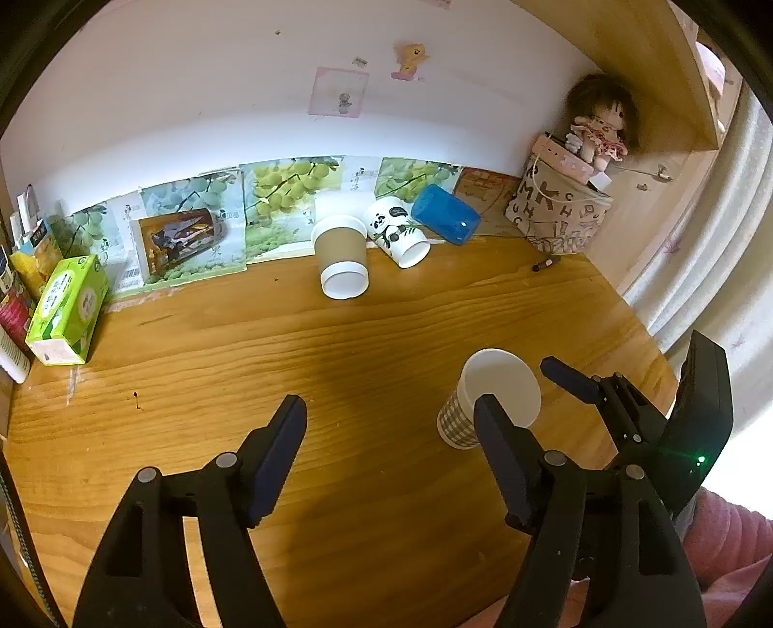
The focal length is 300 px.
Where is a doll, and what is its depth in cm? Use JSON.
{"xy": [605, 125], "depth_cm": 35.9}
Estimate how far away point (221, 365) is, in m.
0.26
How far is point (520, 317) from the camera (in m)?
0.39
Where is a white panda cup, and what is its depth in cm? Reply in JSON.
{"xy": [390, 227], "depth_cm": 37.1}
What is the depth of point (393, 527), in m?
0.20
